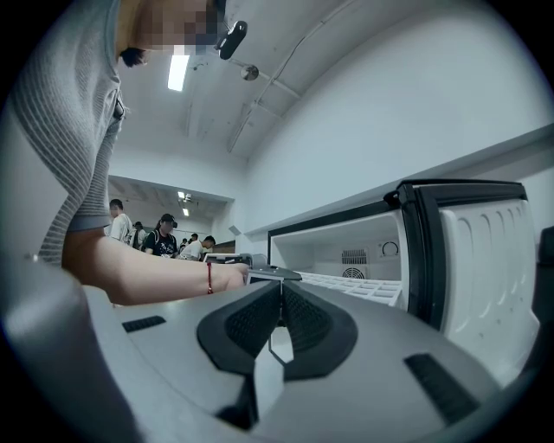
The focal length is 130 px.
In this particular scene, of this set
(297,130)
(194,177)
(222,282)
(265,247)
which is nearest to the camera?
(222,282)

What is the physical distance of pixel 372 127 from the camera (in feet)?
2.14

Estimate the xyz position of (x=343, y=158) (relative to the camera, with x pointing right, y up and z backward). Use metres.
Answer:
(0.453, 0.424, -0.846)

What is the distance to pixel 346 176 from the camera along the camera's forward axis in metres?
0.81

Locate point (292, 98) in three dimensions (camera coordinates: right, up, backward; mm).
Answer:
(167, 1684, -1465)

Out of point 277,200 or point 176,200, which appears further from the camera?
point 176,200

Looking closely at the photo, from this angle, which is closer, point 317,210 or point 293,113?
point 317,210

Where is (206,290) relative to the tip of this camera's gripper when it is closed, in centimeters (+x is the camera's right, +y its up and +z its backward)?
(-8.1, -3.4, -2.5)

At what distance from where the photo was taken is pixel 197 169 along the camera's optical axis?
2.09 m

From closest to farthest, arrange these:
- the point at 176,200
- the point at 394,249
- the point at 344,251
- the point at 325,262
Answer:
the point at 394,249, the point at 344,251, the point at 325,262, the point at 176,200

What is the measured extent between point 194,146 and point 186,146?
0.496ft

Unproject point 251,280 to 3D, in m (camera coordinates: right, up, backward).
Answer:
(-0.032, -0.070, -0.134)

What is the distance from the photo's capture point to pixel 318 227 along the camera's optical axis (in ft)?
0.95

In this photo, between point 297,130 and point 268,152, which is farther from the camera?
point 268,152

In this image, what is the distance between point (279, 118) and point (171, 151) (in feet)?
6.53

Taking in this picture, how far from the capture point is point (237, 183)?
98.46 inches

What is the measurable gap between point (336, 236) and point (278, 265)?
222 millimetres

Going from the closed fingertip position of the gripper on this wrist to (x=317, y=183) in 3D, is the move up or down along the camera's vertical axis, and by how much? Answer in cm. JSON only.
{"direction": "up", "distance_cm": 33.0}

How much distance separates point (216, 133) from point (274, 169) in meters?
1.70

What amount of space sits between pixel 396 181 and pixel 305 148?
35.72 inches

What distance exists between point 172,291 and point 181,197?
197.27 inches

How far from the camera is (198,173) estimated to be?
2090 mm

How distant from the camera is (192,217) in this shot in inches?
180.37

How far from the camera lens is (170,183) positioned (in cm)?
177.8

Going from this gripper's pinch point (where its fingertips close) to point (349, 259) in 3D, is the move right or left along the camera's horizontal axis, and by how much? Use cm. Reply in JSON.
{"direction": "right", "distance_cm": 24.5}

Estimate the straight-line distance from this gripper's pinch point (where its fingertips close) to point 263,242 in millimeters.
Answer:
1797

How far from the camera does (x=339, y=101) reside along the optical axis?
34.51 inches
